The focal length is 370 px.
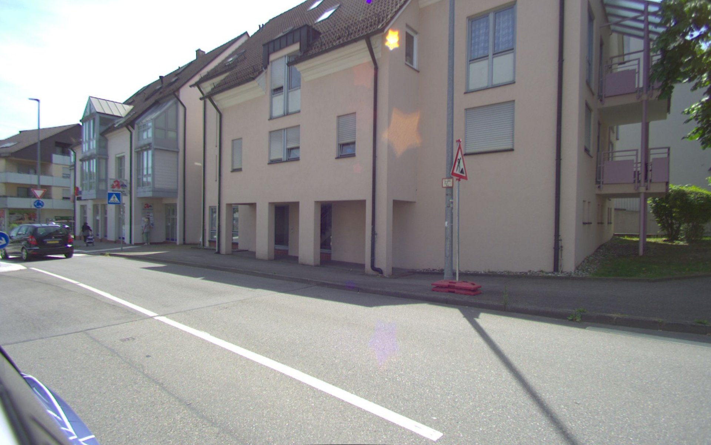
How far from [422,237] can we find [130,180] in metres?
20.3

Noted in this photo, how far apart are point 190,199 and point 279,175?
1244 centimetres

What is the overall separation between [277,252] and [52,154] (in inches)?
1836

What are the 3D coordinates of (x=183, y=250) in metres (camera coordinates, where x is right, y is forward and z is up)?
(-7.62, 16.87, -1.32)

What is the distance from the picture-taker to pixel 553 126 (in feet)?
31.6

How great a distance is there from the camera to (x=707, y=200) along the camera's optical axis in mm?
12579

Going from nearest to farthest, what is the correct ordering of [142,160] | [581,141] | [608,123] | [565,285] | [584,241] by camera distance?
[565,285] < [581,141] < [584,241] < [608,123] < [142,160]

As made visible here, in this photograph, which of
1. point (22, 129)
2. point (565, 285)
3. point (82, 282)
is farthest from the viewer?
point (22, 129)

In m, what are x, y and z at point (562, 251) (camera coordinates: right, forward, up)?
(5.48, 9.52, -0.77)

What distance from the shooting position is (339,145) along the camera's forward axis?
1231 centimetres

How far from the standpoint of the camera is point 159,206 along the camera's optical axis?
81.6ft

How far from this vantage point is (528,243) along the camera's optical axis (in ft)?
33.0

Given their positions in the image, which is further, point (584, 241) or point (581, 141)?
point (584, 241)

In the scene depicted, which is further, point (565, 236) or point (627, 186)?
point (627, 186)

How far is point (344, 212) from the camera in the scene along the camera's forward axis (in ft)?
46.8

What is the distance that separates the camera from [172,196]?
78.1 ft

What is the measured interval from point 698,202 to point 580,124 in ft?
23.0

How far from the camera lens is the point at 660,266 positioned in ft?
27.3

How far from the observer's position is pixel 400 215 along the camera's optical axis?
1267 centimetres

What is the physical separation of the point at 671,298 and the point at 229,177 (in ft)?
49.3

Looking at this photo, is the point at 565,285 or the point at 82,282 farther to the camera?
the point at 82,282

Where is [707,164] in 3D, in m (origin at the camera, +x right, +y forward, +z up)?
(18.47, 19.09, 2.84)

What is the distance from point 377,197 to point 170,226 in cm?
1870
